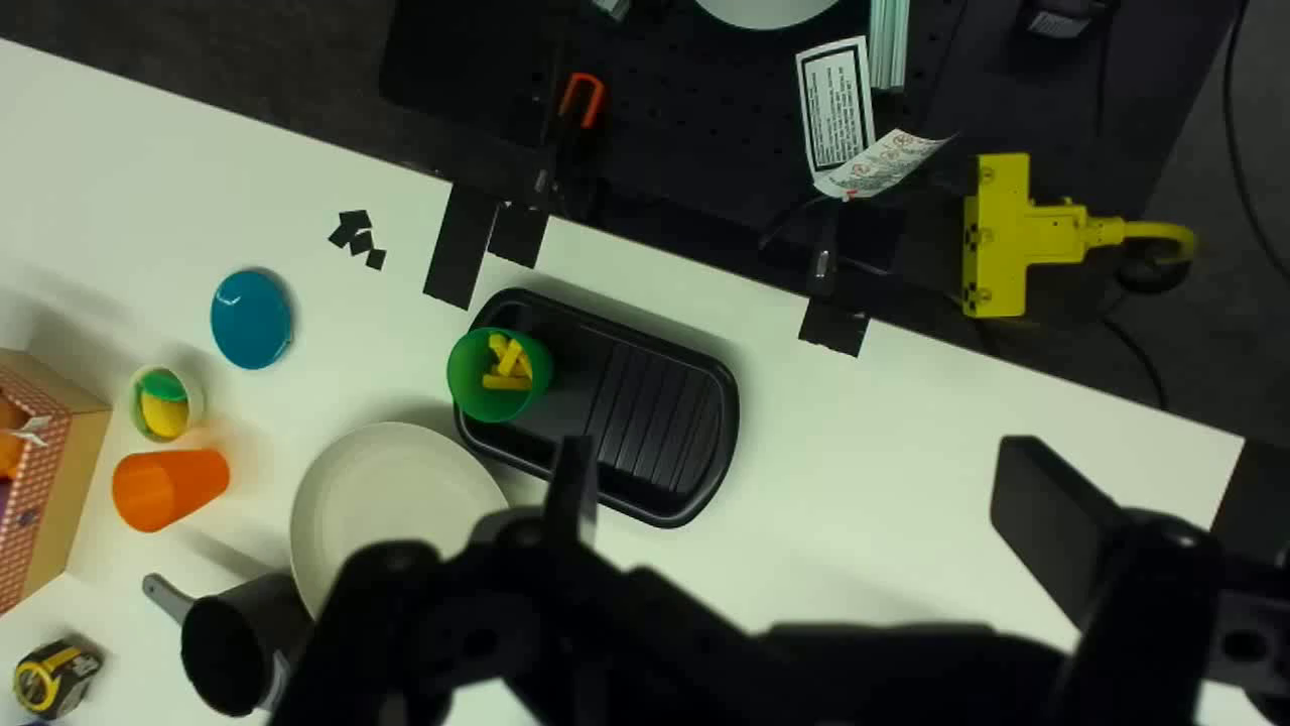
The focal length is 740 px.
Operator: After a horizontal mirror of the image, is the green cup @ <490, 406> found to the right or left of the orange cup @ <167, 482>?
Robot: left
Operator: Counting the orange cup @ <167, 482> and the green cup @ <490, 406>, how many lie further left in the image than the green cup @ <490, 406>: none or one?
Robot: one
